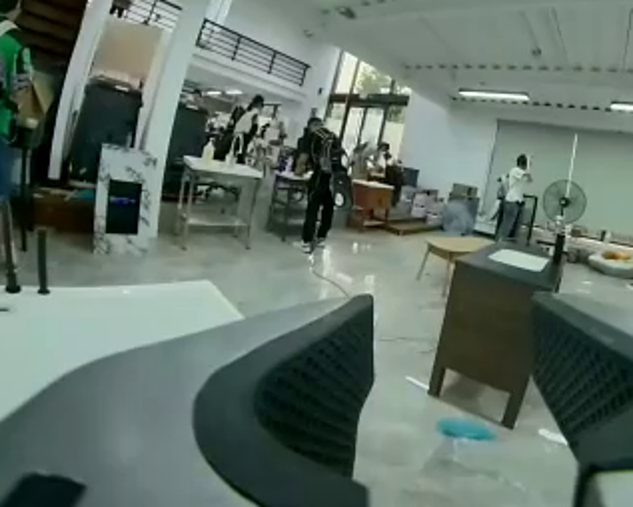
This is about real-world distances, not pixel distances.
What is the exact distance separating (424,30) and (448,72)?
3.911 feet

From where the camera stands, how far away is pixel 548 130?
3.648 meters

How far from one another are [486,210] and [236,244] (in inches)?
156.79

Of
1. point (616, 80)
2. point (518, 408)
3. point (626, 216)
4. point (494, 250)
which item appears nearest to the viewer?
point (518, 408)

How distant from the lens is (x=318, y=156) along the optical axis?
3.360 m

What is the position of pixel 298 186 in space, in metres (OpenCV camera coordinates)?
(-0.234, -0.773, 3.704)

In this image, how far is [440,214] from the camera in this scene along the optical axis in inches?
214.60

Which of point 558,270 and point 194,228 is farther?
point 194,228

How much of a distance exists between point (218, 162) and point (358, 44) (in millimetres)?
2468

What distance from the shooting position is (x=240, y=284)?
2.636 metres

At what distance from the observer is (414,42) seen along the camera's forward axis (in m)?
3.276

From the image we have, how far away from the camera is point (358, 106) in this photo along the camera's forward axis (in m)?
5.161

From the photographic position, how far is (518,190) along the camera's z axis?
3.669m

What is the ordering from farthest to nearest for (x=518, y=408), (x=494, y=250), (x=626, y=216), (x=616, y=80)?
(x=626, y=216), (x=616, y=80), (x=494, y=250), (x=518, y=408)

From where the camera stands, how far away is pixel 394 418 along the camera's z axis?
4.683 feet

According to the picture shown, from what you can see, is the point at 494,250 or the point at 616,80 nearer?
the point at 494,250

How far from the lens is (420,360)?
1.844 meters

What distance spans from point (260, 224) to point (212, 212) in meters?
0.868

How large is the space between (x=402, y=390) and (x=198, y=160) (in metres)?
2.722

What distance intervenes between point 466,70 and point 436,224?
9.872ft

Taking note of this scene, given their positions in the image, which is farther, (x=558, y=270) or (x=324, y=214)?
(x=324, y=214)

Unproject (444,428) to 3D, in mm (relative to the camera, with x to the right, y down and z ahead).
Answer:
(504, 848, 1325)

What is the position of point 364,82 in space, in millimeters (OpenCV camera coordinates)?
(681, -3066, 4952)
